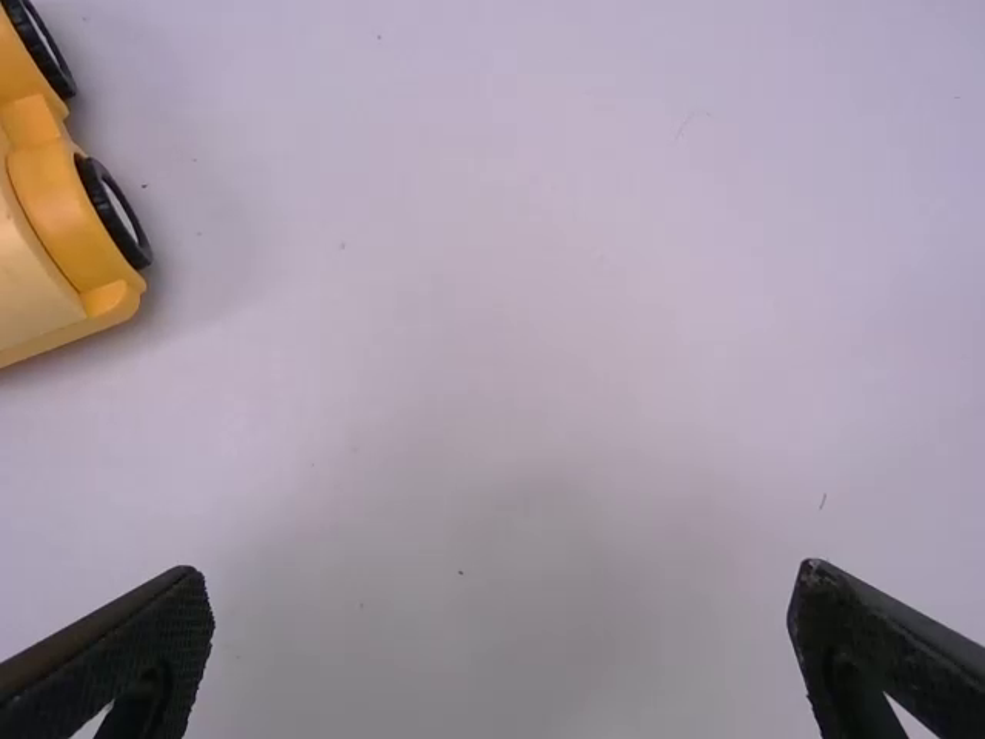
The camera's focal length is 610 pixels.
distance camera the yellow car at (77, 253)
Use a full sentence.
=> The yellow car has a depth from the camera of 13.0 cm.
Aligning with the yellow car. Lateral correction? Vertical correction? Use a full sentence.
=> Lining up the fingers on the yellow car means moving them 9.1 cm to the left and 4.0 cm up.
